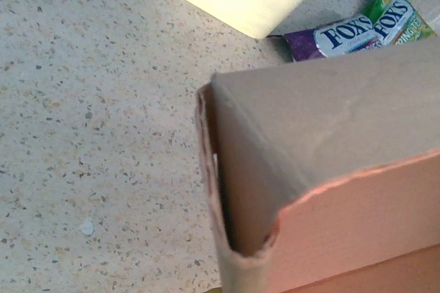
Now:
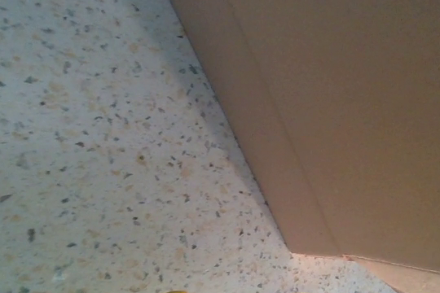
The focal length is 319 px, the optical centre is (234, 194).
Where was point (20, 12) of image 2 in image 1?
[89, 256]
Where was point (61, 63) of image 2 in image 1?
[111, 283]
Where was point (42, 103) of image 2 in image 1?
out of view
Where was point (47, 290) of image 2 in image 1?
out of view
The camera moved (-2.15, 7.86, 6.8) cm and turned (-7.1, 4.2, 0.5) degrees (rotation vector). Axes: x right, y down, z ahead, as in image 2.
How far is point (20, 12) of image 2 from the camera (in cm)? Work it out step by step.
In image 1: (89, 256)
Lens distortion: small
Corrected for the turn = (89, 256) rotated by (7.1, -4.2, -0.5) degrees = (63, 219)
Parallax in y = 219 − 12 = 207 px
Pixels from centre = 219 − 194 = 25 px
Depth = (focal length × move down − pixels from centre × move ahead) ÷ parallax = (319 × 7.86 − 25 × 6.8) ÷ 207 = (2507.34 − 170) ÷ 207 = 2337.34 ÷ 207 = 11.3 cm
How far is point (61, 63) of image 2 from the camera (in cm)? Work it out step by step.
In image 1: (111, 283)
Lens distortion: small
Corrected for the turn = (111, 283) rotated by (7.1, -4.2, -0.5) degrees = (88, 245)
Parallax in y = 245 − 63 = 182 px
Pixels from centre = 245 − 194 = 51 px
Depth = (focal length × move down − pixels from centre × move ahead) ÷ parallax = (319 × 7.86 − 51 × 6.8) ÷ 182 = (2507.34 − 346.8) ÷ 182 = 2160.54 ÷ 182 = 11.9 cm
